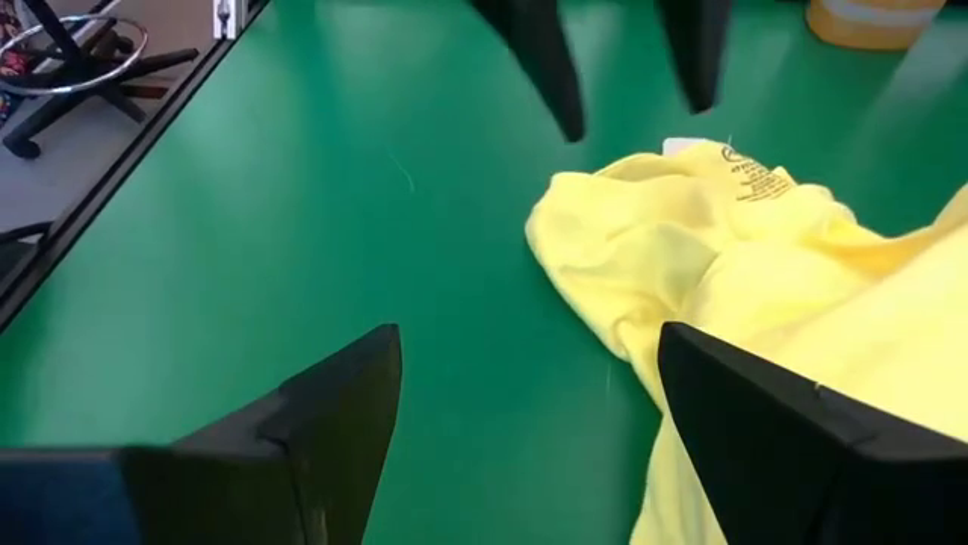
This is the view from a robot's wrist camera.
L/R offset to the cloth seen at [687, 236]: Right 8 cm.
